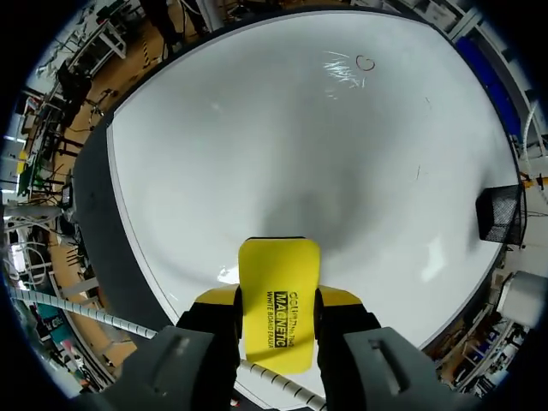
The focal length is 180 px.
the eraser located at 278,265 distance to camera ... 9.5 cm
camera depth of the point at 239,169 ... 16.6 cm
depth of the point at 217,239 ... 16.6 cm
